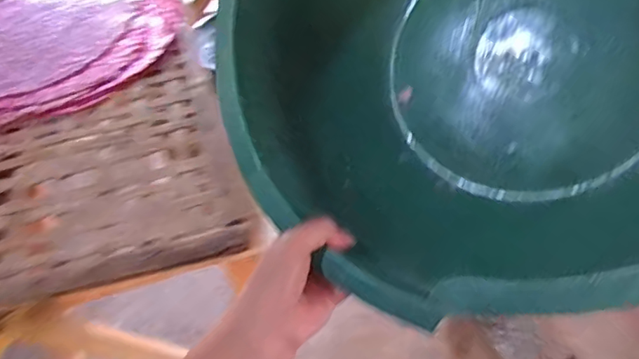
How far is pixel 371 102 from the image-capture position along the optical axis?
0.55m

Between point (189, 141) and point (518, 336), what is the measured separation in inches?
45.83

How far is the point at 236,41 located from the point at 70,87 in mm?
409

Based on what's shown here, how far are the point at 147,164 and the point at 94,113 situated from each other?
0.481 ft

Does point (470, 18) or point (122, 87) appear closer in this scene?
point (470, 18)

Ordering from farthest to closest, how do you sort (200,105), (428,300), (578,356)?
(578,356) > (200,105) > (428,300)

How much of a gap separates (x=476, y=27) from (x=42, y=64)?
61.9cm

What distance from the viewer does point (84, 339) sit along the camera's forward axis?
2.081 feet

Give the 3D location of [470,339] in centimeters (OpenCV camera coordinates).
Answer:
(40.3, 42.8, 148.5)

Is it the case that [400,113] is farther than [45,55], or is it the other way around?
[45,55]

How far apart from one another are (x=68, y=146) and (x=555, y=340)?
129.5cm

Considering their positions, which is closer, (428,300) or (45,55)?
(428,300)

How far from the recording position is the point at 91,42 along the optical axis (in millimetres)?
815

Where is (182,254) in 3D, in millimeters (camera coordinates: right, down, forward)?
(-132, 72, 517)

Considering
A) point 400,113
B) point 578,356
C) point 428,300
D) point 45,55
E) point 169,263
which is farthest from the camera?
point 578,356

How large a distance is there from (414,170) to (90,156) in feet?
1.25

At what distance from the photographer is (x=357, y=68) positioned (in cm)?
55.2

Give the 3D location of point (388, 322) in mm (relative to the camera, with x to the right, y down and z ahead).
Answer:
(187, 390, 1505)

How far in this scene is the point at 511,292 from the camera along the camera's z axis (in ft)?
1.06

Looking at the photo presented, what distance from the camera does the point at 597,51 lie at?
50.4 cm

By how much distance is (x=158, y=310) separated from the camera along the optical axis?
2.938 feet

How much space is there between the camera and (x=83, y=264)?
1.698 ft

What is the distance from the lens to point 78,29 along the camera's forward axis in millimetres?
859
